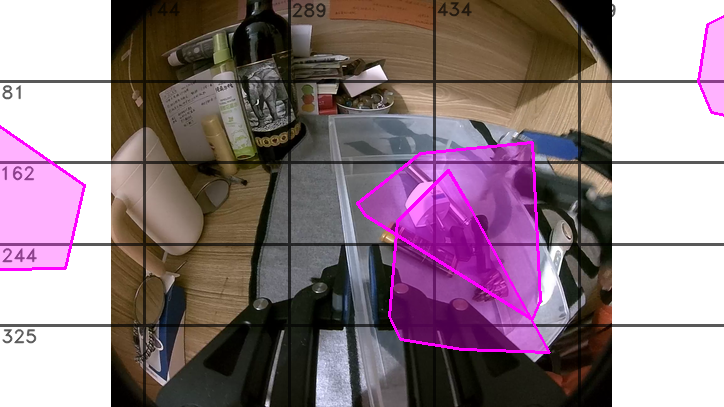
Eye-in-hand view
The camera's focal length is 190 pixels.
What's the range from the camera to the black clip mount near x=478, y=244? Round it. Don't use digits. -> seven inches
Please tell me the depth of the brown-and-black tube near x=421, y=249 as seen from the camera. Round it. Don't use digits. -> seven inches
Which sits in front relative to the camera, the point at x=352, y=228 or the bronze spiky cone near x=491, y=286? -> the point at x=352, y=228
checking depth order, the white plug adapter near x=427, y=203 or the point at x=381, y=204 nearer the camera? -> the white plug adapter near x=427, y=203
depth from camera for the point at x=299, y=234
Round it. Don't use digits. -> seven inches
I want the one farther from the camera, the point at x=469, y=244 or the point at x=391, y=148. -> the point at x=391, y=148
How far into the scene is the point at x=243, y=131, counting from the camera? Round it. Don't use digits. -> nine inches
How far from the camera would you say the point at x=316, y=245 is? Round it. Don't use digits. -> seven inches
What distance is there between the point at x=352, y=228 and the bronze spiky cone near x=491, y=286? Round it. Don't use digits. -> five inches
